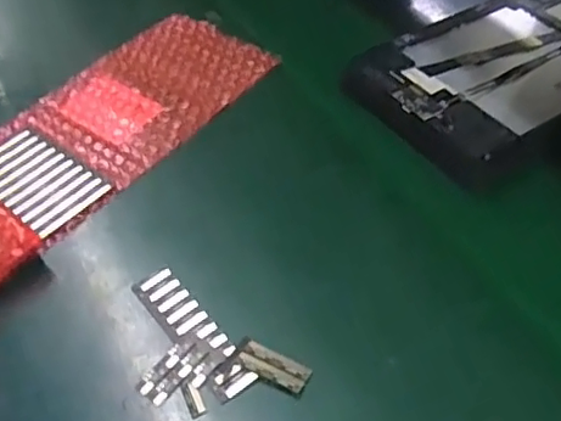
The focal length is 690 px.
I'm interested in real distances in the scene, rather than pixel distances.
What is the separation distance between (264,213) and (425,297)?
0.113 meters

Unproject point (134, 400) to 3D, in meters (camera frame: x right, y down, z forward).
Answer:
(-0.079, 0.103, 0.374)

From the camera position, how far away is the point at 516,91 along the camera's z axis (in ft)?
1.711

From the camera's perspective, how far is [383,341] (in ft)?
1.300

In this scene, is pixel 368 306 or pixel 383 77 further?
pixel 383 77

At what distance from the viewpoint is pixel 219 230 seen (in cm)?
44.1

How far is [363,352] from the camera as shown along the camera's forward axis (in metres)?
0.391

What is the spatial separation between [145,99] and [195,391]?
0.822ft

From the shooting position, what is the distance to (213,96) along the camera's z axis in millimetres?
540

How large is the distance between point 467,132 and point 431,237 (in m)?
0.092

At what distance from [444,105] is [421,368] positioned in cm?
20.7

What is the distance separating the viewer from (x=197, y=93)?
54.4 cm

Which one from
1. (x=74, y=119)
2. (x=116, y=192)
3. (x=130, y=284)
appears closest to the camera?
(x=130, y=284)

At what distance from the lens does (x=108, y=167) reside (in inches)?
19.32

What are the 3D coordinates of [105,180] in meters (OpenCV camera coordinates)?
(-0.121, -0.020, 0.482)

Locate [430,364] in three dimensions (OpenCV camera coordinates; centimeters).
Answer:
(8.6, 8.8, 39.2)

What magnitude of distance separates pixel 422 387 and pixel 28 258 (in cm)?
25.4

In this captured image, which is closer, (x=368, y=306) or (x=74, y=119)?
(x=368, y=306)

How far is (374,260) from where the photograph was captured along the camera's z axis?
16.54 inches

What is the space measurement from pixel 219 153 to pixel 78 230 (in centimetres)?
10.9

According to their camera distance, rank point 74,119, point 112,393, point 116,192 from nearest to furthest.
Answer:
point 112,393
point 116,192
point 74,119

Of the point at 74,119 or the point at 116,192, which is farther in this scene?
the point at 74,119

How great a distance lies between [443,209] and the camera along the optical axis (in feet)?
1.476
